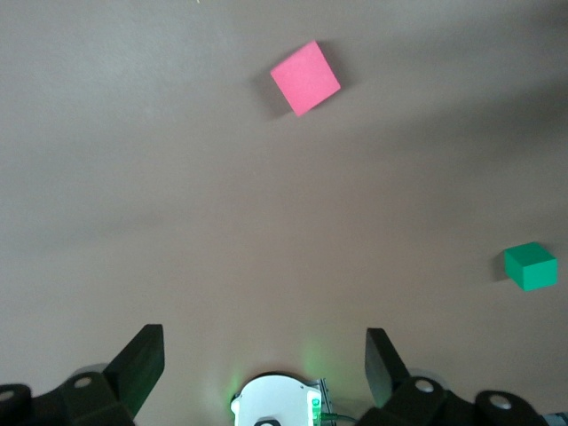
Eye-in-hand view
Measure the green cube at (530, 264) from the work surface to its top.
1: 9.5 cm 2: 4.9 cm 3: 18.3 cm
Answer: 2
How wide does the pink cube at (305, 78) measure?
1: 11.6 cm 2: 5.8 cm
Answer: 2
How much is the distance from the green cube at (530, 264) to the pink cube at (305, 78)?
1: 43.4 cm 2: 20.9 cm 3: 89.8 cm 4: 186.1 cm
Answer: 1
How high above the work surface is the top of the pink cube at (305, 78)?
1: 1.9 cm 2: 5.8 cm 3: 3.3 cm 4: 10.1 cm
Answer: 2
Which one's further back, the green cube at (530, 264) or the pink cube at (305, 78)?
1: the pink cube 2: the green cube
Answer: 2
